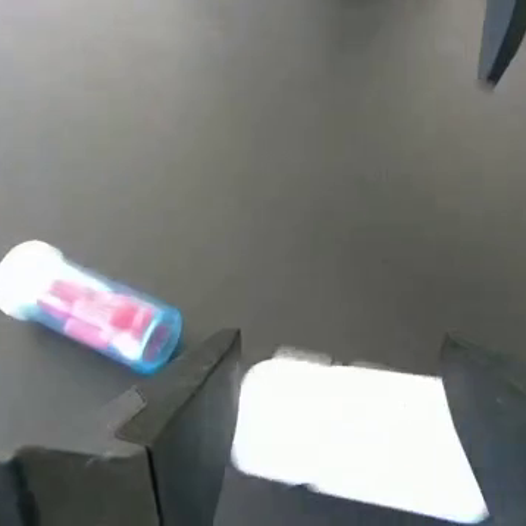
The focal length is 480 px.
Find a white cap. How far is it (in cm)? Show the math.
Pixel: (28, 266)
Opposite edges: (0, 308), (47, 243)
Size in pixels = √((47 - 0)² + (308 - 243)²) = 80 px
Real size ≈ 2.7 cm
Depth = focal length · real size / size in pixels = 480 · 2.7 / 80 = 16.2 cm
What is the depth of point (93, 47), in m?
0.306
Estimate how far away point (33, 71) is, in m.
0.292
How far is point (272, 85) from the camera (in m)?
0.267
